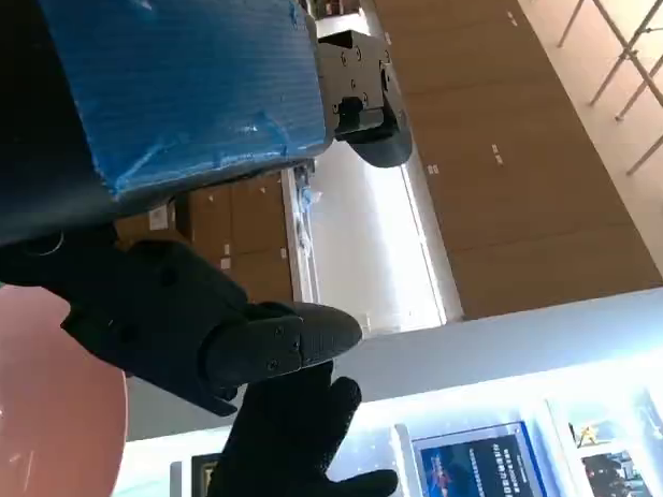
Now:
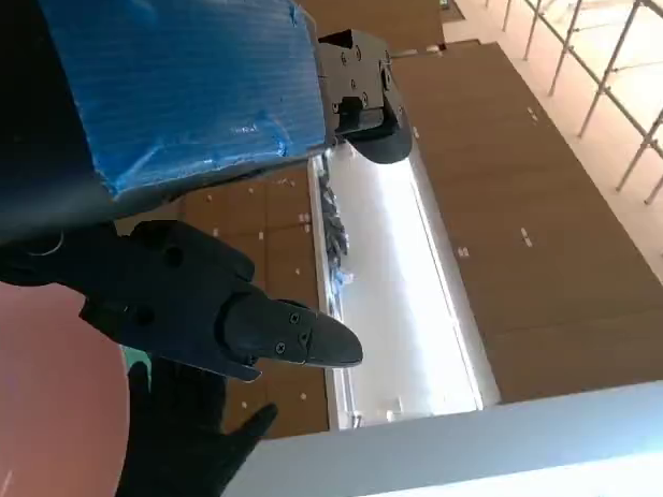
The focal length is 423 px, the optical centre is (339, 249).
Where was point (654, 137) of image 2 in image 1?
[634, 48]
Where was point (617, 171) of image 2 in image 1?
[593, 84]
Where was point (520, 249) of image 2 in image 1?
[491, 168]
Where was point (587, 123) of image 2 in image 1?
[568, 31]
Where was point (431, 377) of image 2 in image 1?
[398, 293]
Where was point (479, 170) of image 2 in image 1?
[454, 81]
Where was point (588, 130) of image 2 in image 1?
[568, 39]
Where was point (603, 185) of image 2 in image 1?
[578, 99]
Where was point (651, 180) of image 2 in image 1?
[625, 95]
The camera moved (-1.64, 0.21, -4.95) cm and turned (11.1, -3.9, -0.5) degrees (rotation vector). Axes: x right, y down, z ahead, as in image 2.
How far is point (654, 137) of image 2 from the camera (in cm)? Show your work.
In image 1: (634, 48)
Lens distortion: small
With the camera's turn undone = (634, 48) rotated by (-11.1, 3.9, 0.5) degrees = (657, 136)
Disparity in x = 657 - 654 = 3 px, too small to triangulate
Depth ≈ 279.4 cm
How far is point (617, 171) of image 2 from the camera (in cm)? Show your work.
In image 1: (593, 84)
Lens distortion: small
With the camera's turn undone = (593, 84) rotated by (-11.1, 3.9, 0.5) degrees = (620, 170)
Disparity in x = 620 - 617 = 3 px, too small to triangulate
Depth ≈ 287.4 cm
